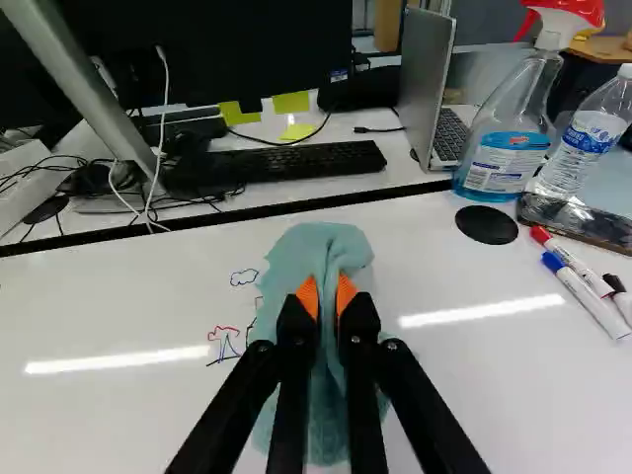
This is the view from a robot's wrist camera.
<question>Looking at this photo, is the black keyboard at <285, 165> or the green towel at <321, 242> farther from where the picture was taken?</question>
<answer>the black keyboard</answer>
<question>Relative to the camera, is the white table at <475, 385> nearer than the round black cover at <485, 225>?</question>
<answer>yes</answer>
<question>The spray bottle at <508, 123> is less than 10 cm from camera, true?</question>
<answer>no</answer>
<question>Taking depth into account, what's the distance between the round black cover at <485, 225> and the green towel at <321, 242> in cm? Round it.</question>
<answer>roughly 31 cm</answer>
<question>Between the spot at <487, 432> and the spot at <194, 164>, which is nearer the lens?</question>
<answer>the spot at <487, 432></answer>
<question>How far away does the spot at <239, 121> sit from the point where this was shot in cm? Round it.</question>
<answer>roughly 51 cm</answer>
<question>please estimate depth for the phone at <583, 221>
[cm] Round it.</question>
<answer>roughly 35 cm</answer>
